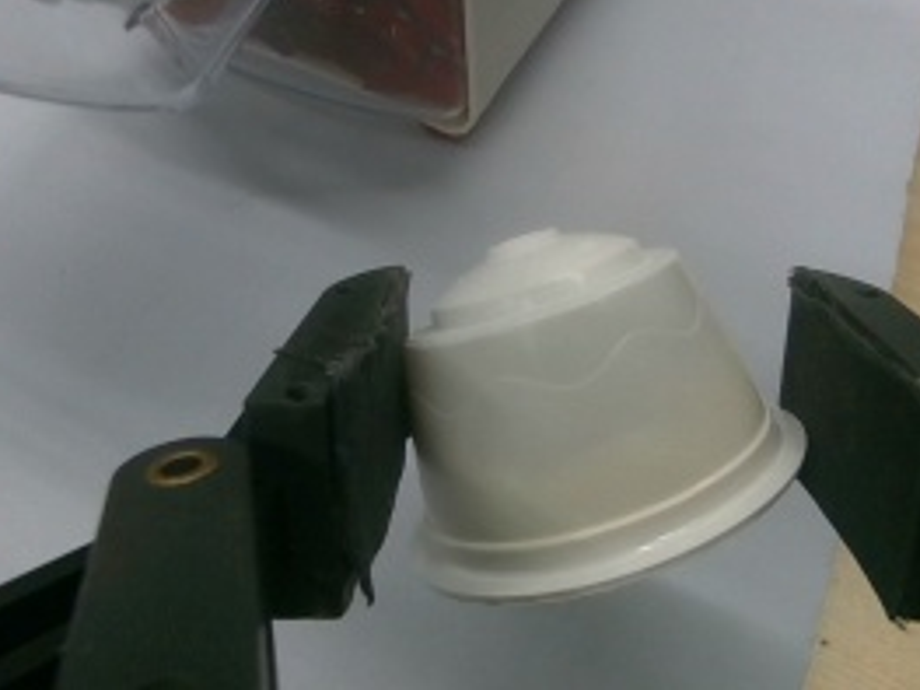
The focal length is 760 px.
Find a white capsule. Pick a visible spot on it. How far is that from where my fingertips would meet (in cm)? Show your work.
Where the fingertips would meet: pixel (587, 313), depth ~ 11.2 cm
White capsule: pixel (592, 411), depth ~ 8.3 cm
Forward = object depth - fingertip depth = 8.3 - 11.2 = -2.9 cm
Right of the fingertips ~ -0.2 cm
Down from the fingertips ~ 0.9 cm
Total distance = sqrt(forward**2 + right**2 + down**2) = sqrt((-2.9)**2 + (-0.2)**2 + 0.9**2) = 3.0 cm
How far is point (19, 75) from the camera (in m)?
0.11
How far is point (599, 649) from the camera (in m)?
0.15
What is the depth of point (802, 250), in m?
0.20
